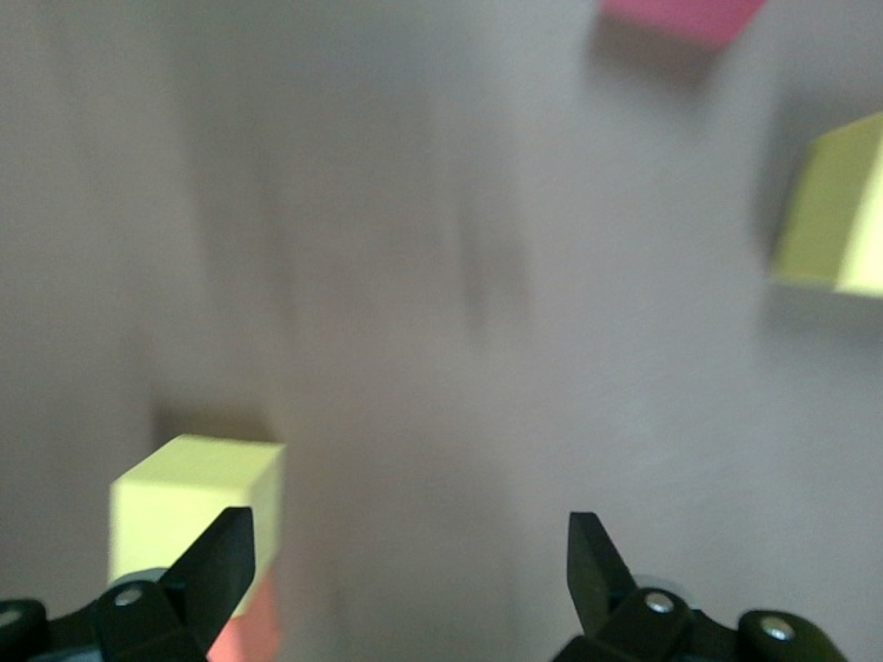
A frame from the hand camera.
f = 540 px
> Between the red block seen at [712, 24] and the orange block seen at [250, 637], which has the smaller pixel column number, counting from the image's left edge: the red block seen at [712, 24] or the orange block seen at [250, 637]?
The orange block
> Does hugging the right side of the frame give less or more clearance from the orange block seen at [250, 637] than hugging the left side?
More
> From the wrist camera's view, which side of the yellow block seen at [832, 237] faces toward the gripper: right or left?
Left
